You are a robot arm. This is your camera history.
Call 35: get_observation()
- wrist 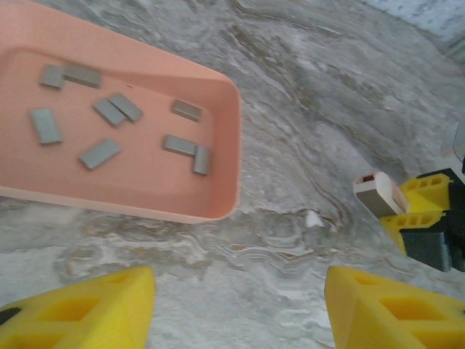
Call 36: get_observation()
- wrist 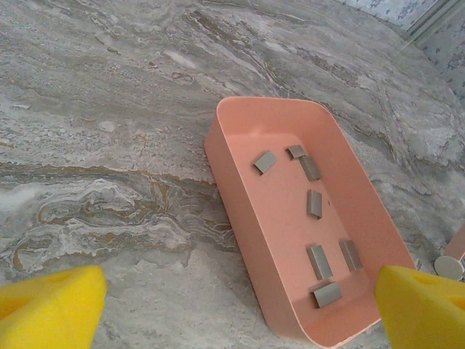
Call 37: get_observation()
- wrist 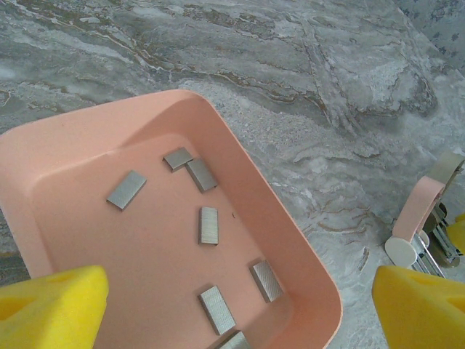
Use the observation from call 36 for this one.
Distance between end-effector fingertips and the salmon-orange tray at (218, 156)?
0.128 m
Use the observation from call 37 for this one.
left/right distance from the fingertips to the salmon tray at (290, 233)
0.033 m right
